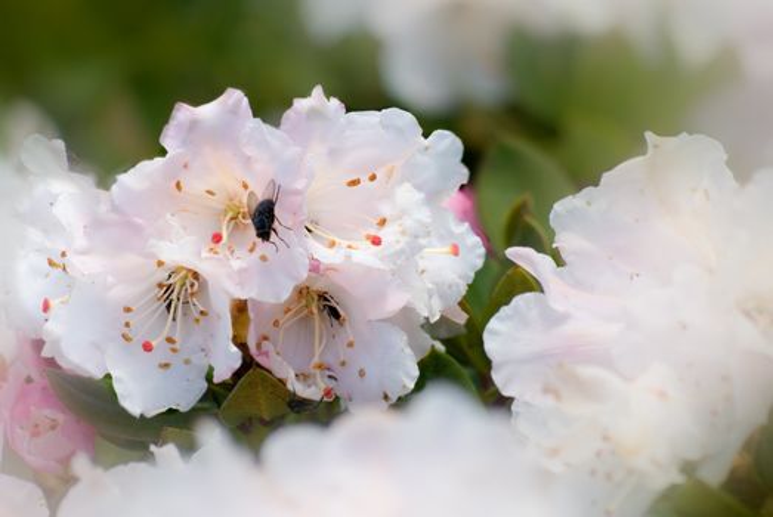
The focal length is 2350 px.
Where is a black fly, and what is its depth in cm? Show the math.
Pixel: (265, 213)
Opposite edges: (266, 185), (277, 250)
Apparent span = sqrt((277 - 266)**2 + (250 - 185)**2) = 66 px
Actual span ~ 1.0 cm
Distance = focal length * actual span / apparent span = 2350 * 1.0 / 66 = 35.6 cm
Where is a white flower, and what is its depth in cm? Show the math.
Pixel: (385, 197)
Opposite edges: (305, 99), (461, 294)
Apparent span = sqrt((461 - 305)**2 + (294 - 99)**2) = 250 px
Actual span ~ 4.0 cm
Distance = focal length * actual span / apparent span = 2350 * 4.0 / 250 = 37.6 cm
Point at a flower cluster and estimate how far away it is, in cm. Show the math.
Pixel: (252, 251)
Opposite edges: (16, 282), (469, 229)
Apparent span = sqrt((469 - 16)**2 + (282 - 229)**2) = 456 px
Actual span ~ 7.1 cm
Distance = focal length * actual span / apparent span = 2350 * 7.1 / 456 = 36.6 cm
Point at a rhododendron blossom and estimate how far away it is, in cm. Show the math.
Pixel: (225, 197)
Opposite edges: (172, 115), (288, 293)
Apparent span = sqrt((288 - 172)**2 + (293 - 115)**2) = 212 px
Actual span ~ 3.3 cm
Distance = focal length * actual span / apparent span = 2350 * 3.3 / 212 = 36.6 cm
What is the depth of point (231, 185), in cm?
36.8
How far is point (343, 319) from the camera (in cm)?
37.0
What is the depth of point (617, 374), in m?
0.340
